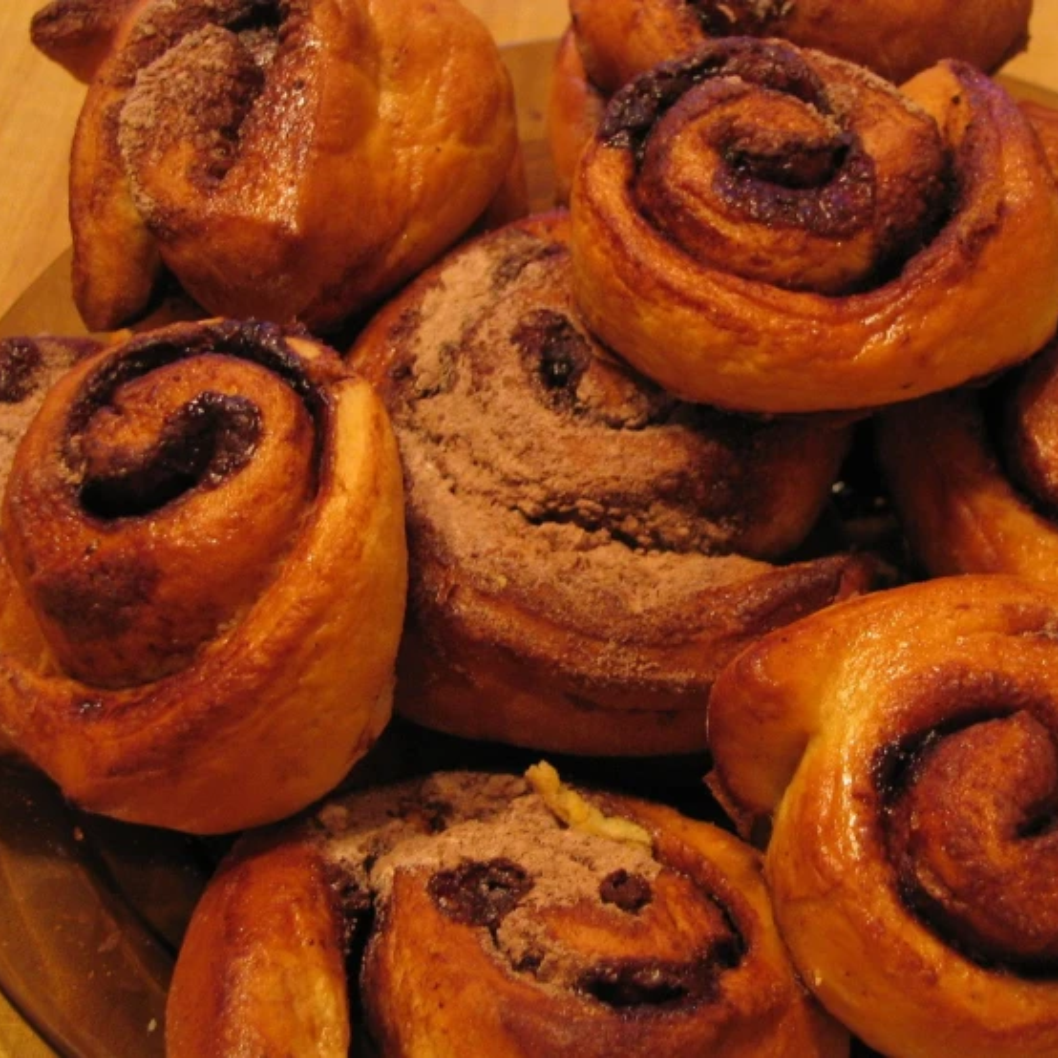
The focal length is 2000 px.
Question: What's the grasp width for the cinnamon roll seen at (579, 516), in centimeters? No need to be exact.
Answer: 8 cm

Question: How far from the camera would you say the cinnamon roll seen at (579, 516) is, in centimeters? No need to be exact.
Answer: 31 cm

